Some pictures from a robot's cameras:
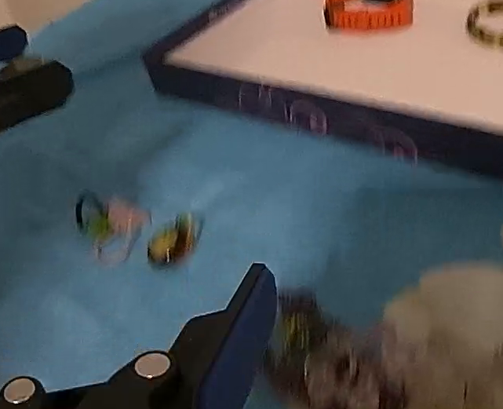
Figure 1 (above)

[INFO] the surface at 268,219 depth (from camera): 220 millimetres.
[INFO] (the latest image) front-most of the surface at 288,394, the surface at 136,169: The surface at 288,394.
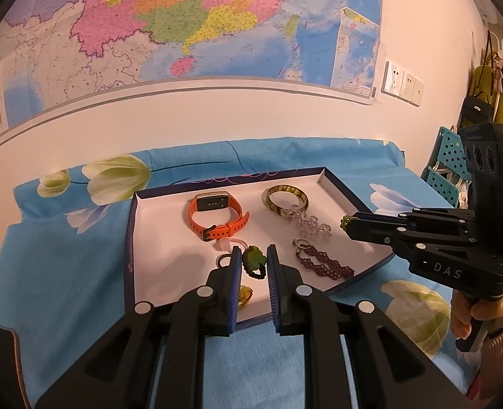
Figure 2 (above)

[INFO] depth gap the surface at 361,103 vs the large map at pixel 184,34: 178 millimetres.
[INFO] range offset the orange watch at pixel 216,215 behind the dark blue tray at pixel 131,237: 71 millimetres.
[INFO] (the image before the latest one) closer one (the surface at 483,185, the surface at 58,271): The surface at 483,185.
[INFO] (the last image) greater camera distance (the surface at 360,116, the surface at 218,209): The surface at 360,116.
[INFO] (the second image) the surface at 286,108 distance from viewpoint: 340 millimetres.
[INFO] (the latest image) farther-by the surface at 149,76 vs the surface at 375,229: 86 millimetres.
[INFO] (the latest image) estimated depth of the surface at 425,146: 608 millimetres.
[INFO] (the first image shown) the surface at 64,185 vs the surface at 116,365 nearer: The surface at 116,365.
